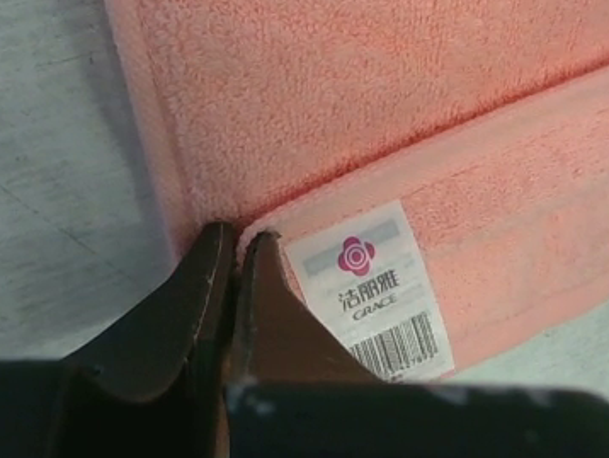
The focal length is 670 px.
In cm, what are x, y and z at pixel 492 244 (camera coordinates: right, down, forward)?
(5.3, 0.4, 19.3)

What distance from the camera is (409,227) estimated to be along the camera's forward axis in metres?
0.175

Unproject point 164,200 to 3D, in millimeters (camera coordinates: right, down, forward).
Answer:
(-30, -6, 141)

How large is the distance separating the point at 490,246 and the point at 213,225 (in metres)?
0.087

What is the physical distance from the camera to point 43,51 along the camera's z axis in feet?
0.379

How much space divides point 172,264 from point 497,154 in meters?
0.089

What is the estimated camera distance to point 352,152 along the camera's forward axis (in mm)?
160

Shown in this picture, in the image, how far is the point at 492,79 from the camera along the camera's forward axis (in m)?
0.169

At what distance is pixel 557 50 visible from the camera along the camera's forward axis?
6.83 inches

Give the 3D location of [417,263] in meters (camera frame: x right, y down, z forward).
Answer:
(0.030, 0.009, 0.181)

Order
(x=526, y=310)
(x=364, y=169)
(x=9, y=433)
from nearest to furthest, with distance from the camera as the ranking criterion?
(x=9, y=433)
(x=364, y=169)
(x=526, y=310)

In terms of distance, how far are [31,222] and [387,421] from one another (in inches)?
4.52

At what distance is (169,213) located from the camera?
5.63 inches

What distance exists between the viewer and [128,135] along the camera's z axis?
0.131 metres

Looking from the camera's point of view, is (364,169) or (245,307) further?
(364,169)

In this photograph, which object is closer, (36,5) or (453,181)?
(36,5)

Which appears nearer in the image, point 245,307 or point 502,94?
point 245,307

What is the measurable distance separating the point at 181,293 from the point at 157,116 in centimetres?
4.4

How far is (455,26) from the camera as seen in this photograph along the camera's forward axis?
15.6cm

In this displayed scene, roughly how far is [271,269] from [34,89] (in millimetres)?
54

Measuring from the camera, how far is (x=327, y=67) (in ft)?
0.477

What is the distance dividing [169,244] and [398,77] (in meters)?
0.065

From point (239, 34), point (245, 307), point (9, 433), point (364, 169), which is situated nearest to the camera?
point (9, 433)
